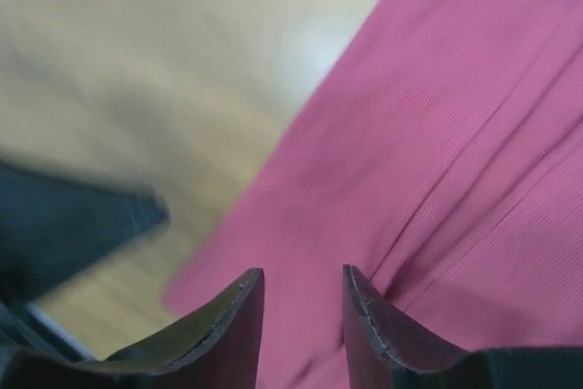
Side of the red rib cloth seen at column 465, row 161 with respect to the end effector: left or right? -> Right.
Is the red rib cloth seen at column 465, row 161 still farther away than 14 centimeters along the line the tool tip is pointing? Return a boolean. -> False
